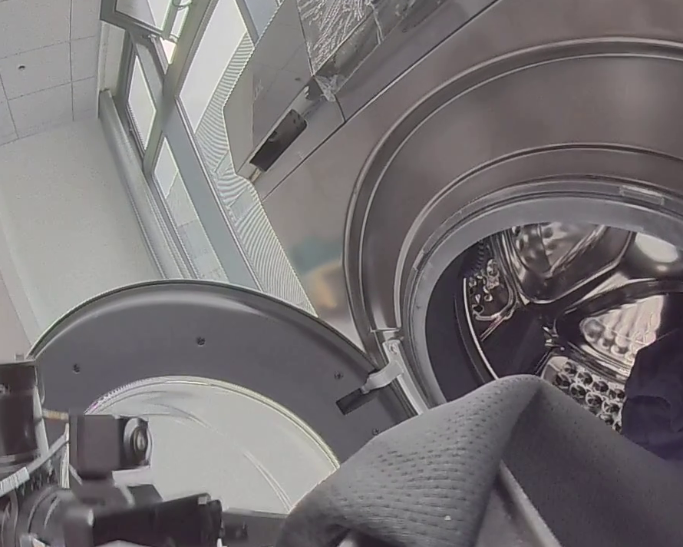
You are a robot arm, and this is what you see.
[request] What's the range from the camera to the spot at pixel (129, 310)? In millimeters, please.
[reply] 354 mm
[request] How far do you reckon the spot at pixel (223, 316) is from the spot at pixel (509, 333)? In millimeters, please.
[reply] 410 mm
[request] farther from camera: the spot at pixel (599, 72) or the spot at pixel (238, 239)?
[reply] The spot at pixel (238, 239)
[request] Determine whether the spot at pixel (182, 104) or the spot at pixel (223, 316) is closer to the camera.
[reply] The spot at pixel (223, 316)
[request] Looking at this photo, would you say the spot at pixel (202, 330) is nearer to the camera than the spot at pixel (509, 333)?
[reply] Yes
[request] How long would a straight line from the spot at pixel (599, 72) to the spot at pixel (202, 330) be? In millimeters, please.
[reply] 354 mm
